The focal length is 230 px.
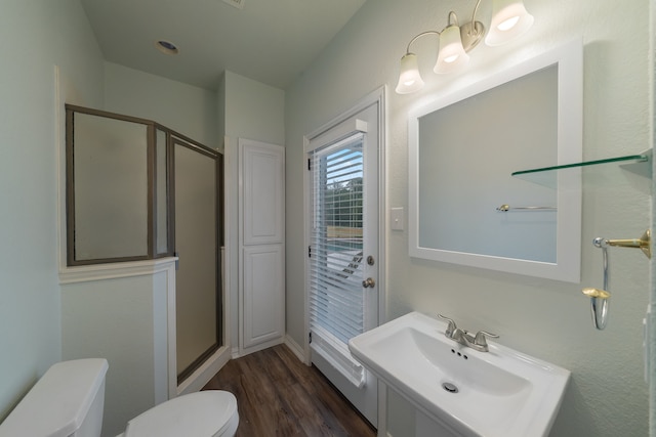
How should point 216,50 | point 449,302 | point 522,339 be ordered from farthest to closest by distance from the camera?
point 216,50
point 449,302
point 522,339

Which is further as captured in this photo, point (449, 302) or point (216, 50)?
point (216, 50)

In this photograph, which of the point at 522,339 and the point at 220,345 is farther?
the point at 220,345

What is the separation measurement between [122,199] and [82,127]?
0.42 metres

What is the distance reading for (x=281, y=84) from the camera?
2293 millimetres

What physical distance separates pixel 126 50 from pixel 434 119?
2.47 meters

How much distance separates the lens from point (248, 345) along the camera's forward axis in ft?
6.98

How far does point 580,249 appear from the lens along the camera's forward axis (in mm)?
684

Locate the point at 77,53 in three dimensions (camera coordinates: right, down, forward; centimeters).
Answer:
(-153, -101, 139)

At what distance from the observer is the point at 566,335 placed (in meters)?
0.71

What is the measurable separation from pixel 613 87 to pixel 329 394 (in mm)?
2083

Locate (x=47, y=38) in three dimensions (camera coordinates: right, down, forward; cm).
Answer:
(-128, -83, 104)

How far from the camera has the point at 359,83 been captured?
4.85 ft

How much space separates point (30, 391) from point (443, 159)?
5.99 ft

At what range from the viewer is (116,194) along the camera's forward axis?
1.31m

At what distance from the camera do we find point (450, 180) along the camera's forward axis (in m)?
1.04

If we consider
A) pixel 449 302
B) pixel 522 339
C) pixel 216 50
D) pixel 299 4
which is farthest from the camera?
pixel 216 50

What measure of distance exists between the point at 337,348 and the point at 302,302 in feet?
1.88

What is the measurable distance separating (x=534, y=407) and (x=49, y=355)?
1835mm

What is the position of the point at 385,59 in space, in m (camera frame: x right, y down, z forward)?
(0.33, -0.90, 1.29)

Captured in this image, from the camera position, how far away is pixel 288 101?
2.33m

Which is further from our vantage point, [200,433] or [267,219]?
[267,219]

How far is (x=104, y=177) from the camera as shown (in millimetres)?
1287
